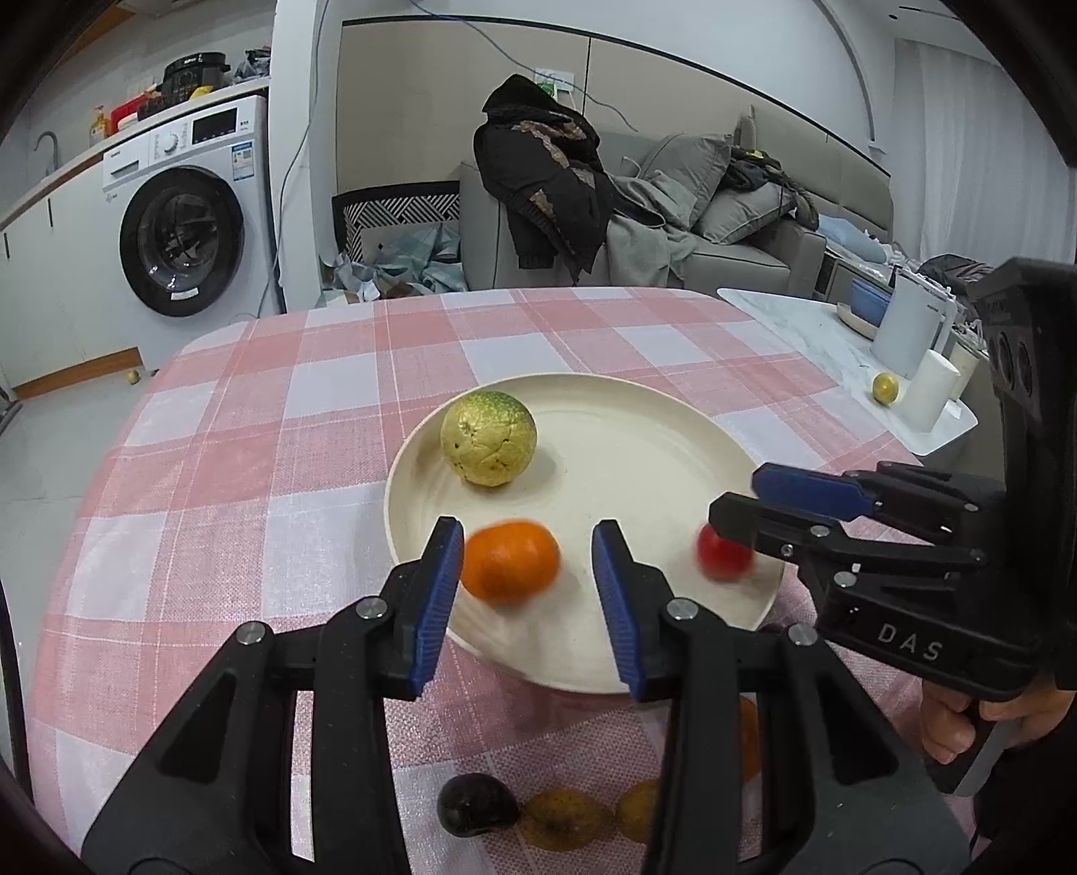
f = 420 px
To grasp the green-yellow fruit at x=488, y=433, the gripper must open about 5.3 centimetres.
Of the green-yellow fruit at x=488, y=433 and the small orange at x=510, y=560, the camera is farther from the green-yellow fruit.
